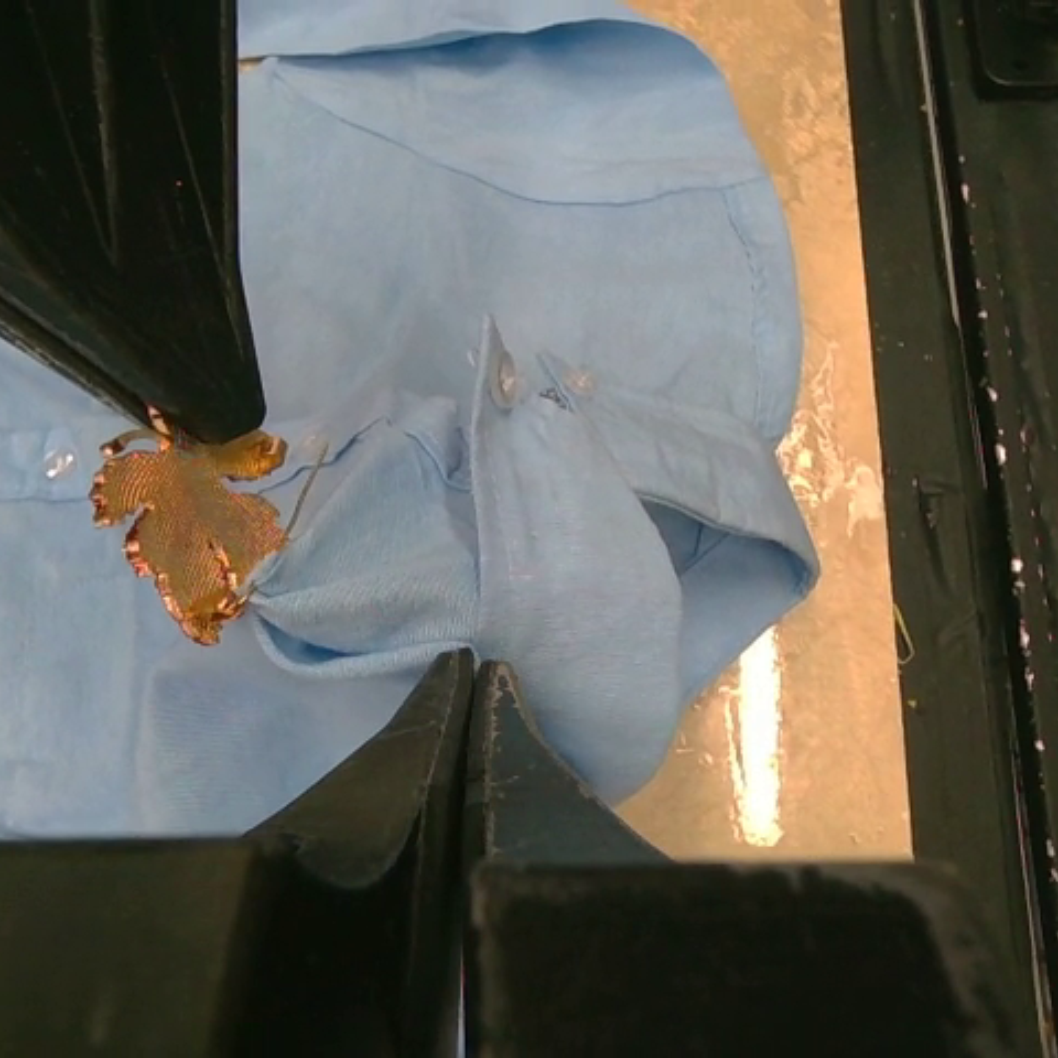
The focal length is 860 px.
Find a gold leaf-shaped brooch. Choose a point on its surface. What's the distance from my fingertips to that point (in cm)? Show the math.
Where the fingertips would meet: pixel (476, 678), depth ≈ 14.8 cm
Gold leaf-shaped brooch: pixel (192, 530), depth ≈ 13.9 cm
Ahead = object depth - fingertip depth = 13.9 - 14.8 = -0.9 cm
Right of the fingertips ≈ -4.6 cm
Down from the fingertips ≈ -2.5 cm
Total distance = √(ahead² + right² + down²) = √((-0.9)² + (-4.6)² + (-2.5)²) = 5.3 cm
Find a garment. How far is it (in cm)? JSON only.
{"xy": [378, 574], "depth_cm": 15.3}
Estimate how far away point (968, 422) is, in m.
0.322
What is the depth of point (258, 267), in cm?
34.0
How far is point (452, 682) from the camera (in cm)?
12.7
